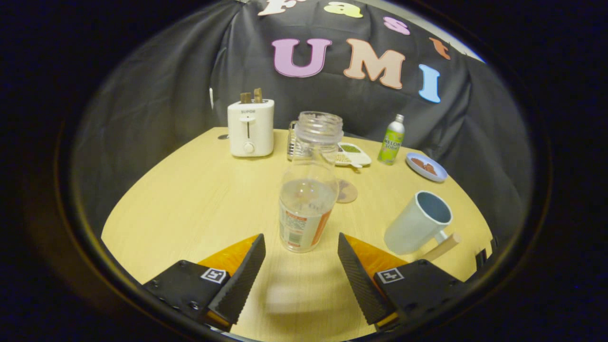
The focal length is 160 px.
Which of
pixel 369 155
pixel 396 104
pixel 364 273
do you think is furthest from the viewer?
pixel 396 104

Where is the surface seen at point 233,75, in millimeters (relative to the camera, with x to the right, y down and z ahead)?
(-388, -603, 568)

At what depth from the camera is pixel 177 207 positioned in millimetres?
218

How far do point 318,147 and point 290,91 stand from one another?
0.723 m

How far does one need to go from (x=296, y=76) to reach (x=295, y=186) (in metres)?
0.743

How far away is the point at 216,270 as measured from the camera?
0.210 feet

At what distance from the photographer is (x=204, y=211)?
0.757 ft

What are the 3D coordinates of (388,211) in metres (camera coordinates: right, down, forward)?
(0.167, 0.082, 0.285)

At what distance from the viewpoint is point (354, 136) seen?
2.598ft

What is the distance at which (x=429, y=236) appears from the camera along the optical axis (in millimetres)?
157

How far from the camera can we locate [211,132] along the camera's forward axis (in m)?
0.558

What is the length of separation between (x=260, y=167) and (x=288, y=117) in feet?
1.617

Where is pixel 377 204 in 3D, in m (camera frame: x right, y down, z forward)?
(0.147, 0.067, 0.302)

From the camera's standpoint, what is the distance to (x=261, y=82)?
61.9 centimetres

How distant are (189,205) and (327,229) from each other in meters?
0.262

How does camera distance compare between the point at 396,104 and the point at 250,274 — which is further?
the point at 396,104

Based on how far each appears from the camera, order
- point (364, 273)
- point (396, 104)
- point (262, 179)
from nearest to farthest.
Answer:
point (364, 273)
point (262, 179)
point (396, 104)

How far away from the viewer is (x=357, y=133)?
782 mm

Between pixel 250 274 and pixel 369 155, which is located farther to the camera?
pixel 369 155

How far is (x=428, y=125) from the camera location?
2.271ft

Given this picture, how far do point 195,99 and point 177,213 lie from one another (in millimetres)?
634

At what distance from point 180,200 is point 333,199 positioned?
30.2 cm

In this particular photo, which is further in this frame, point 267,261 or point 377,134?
point 377,134
